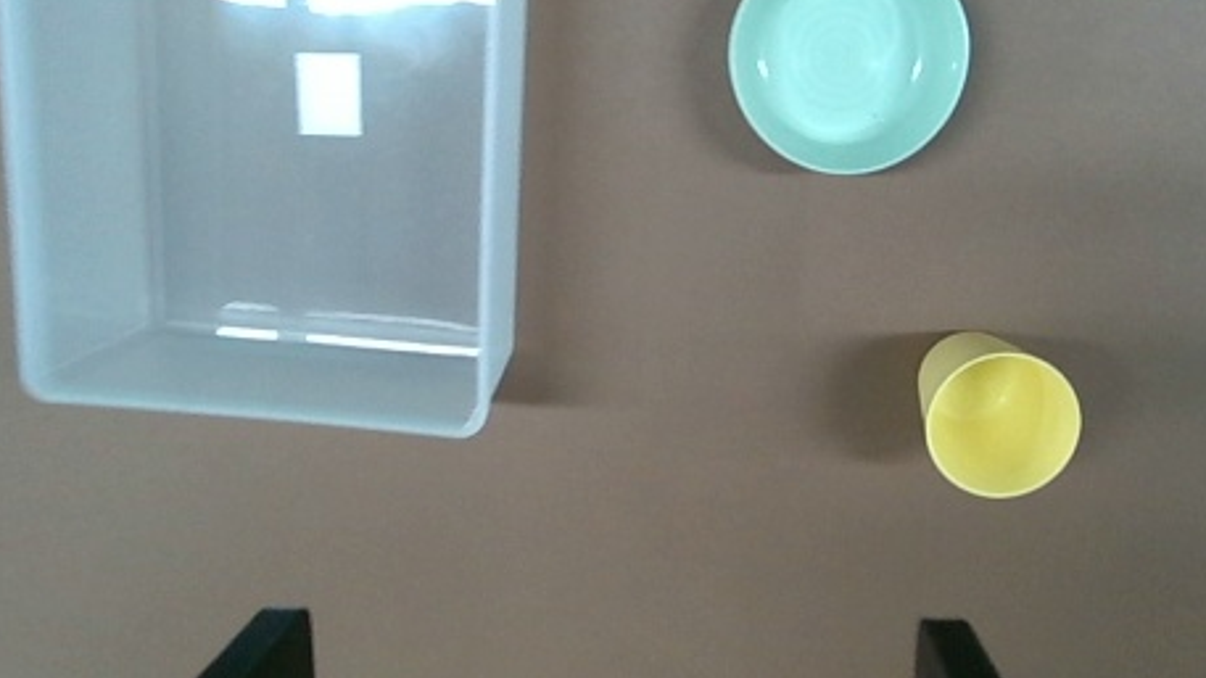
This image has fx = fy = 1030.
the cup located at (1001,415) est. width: 8.6 centimetres
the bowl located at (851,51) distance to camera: 55.6 centimetres
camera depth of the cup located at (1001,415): 57.8 centimetres
